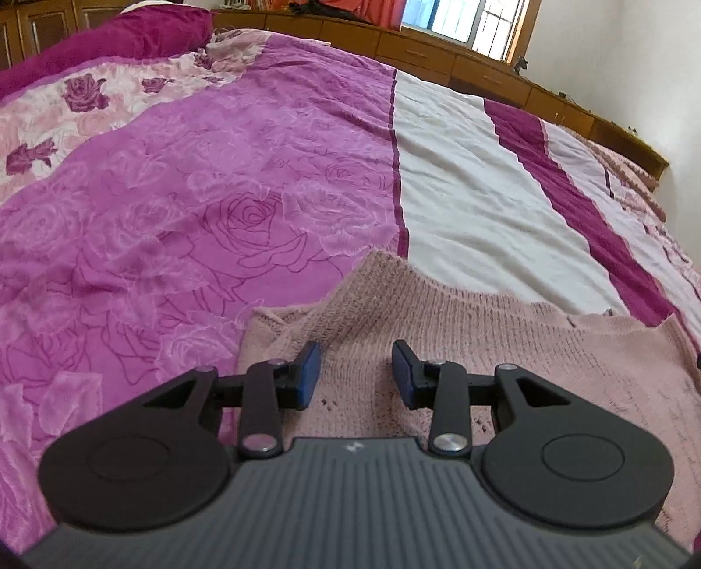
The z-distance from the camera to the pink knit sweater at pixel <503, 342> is 0.18 meters.
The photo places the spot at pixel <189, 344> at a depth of 0.16 meters.
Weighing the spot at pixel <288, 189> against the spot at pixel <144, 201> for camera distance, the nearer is the spot at pixel <144, 201>.
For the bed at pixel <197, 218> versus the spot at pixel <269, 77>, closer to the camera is the bed at pixel <197, 218>.
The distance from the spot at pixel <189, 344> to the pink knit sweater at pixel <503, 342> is 0.18 meters.
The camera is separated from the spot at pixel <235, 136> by 0.38 meters.
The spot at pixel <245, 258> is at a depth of 0.22 meters.
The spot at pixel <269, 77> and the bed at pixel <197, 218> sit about 0.63 meters from each other.
